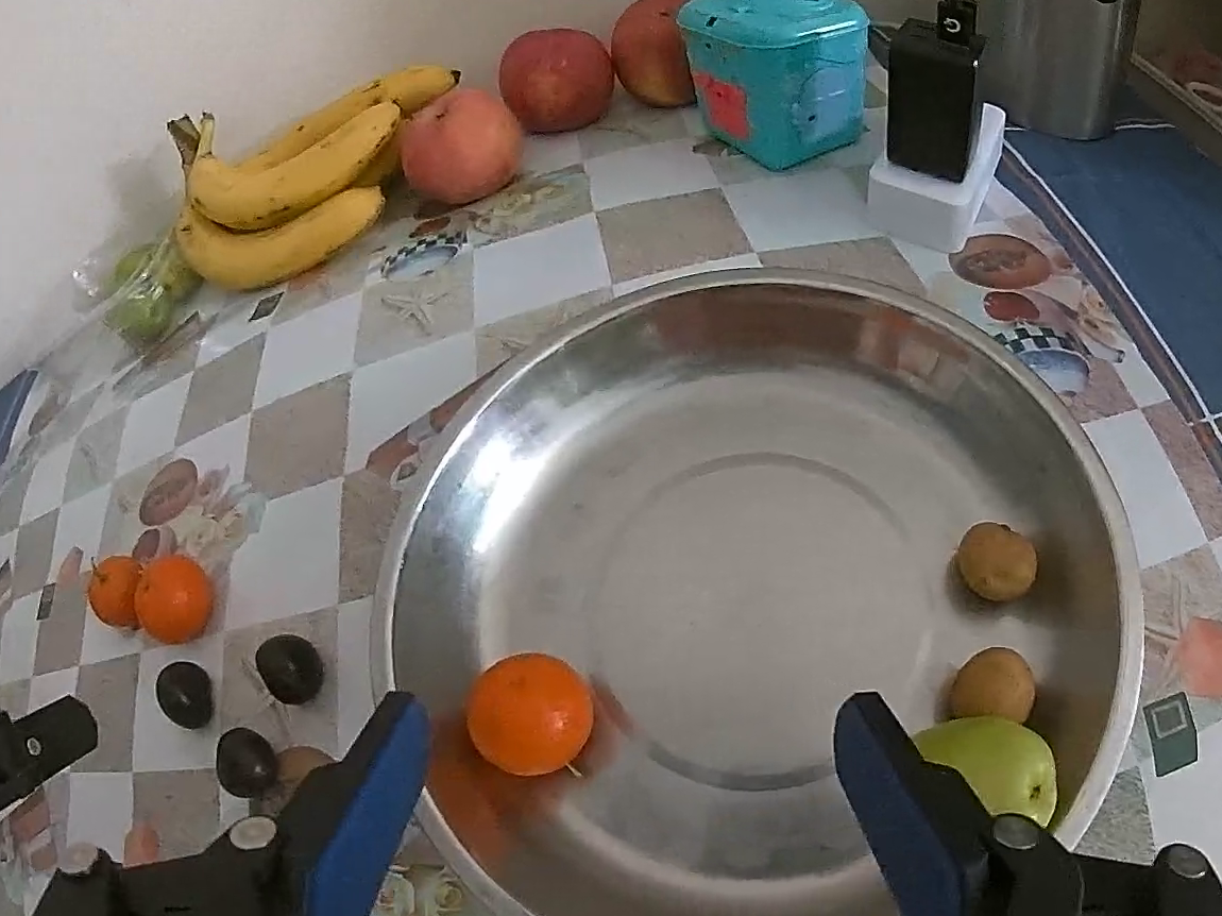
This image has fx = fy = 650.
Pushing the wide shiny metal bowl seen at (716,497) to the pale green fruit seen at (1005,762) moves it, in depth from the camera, closer
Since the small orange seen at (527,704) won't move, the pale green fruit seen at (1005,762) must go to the left in the image to meet it.
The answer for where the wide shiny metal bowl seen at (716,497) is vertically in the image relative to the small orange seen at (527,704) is up.
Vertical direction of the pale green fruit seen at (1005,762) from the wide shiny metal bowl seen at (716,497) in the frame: down
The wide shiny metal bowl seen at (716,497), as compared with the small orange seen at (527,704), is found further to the right in the image.
